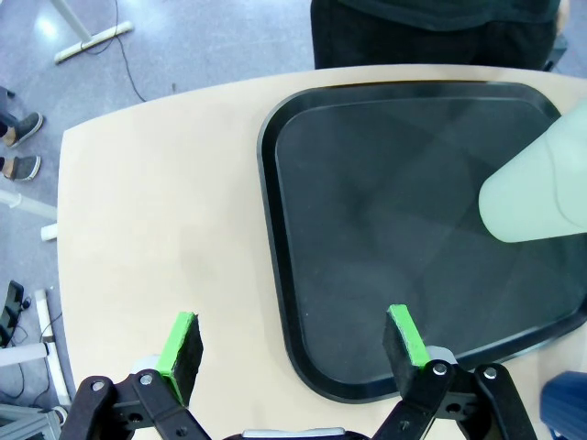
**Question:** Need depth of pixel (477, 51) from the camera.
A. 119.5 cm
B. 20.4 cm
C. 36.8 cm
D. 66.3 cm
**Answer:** C. 36.8 cm

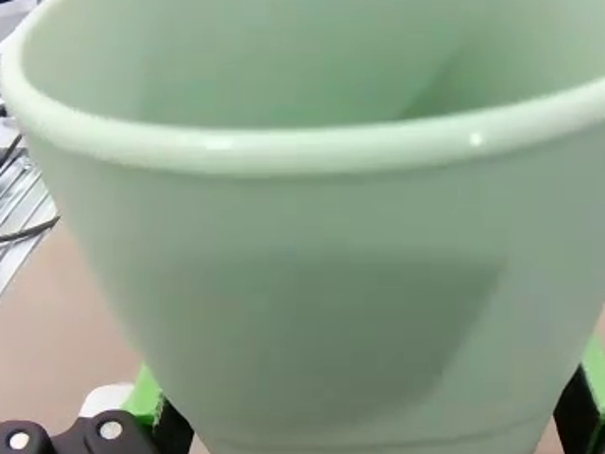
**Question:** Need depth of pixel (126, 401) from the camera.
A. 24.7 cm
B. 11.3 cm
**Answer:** B. 11.3 cm

